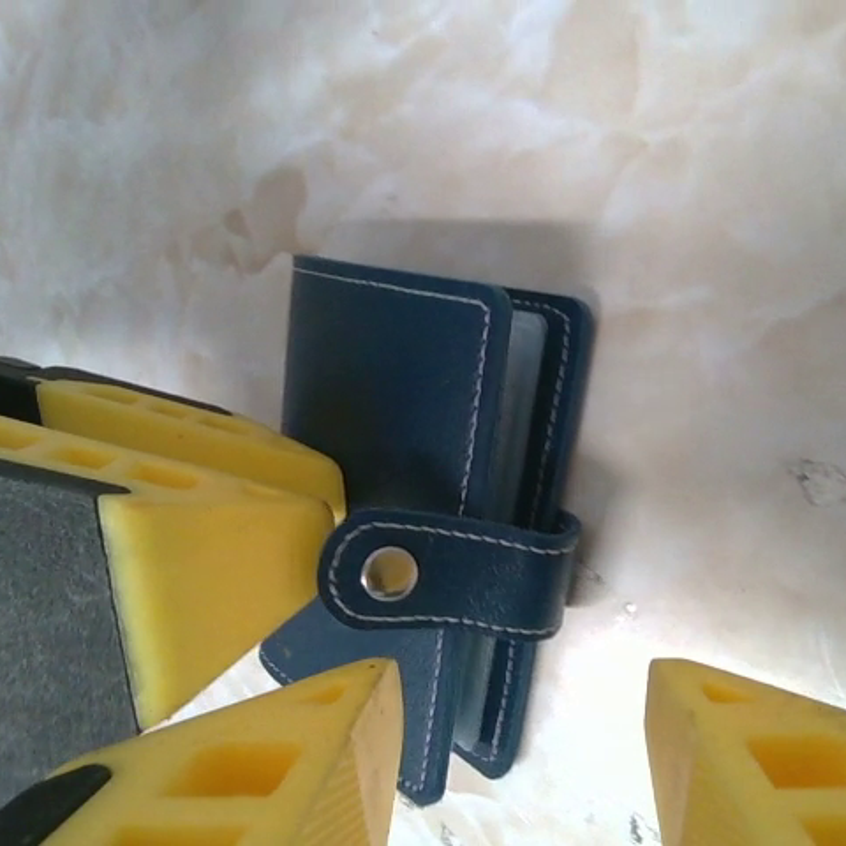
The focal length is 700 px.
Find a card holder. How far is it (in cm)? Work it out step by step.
Location: (439, 386)
Edges: (402, 792), (447, 280)
Size in the image = sqrt((447 - 402)^2 + (792 - 280)^2) = 514 px
Actual size: about 10.1 cm
Depth = focal length * actual size / size in the image = 700 * 10.1 / 514 = 13.8 cm
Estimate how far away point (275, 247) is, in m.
0.19
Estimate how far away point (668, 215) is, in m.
0.12
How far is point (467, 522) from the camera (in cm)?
12.2
